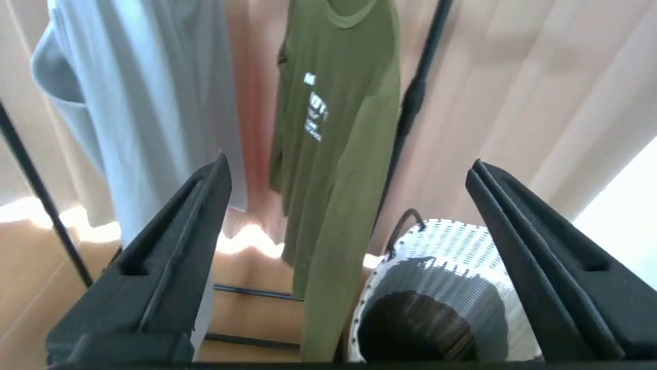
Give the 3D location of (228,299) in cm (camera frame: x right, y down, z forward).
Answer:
(-30.7, 34.6, 101.5)

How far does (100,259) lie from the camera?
40.80 inches

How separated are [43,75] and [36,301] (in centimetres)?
87.0

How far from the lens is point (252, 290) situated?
1.045m

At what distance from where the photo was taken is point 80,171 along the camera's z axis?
1029 millimetres

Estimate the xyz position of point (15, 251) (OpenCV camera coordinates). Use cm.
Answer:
(-97.4, 20.0, 101.8)

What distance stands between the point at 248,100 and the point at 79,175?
63.2 centimetres

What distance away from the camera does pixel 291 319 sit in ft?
3.296

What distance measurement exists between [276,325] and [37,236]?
0.831 metres

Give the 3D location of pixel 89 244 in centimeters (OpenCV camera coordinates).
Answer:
(-77.5, 18.6, 106.5)

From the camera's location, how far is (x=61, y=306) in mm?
933

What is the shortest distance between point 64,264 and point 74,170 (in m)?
0.295

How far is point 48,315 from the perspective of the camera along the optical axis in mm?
913

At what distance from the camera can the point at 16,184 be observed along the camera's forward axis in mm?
1052

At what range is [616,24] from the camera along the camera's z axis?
725 millimetres

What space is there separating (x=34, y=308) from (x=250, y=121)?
80.3cm

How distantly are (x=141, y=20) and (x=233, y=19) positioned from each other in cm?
37.5

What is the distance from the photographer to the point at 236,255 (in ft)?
3.674
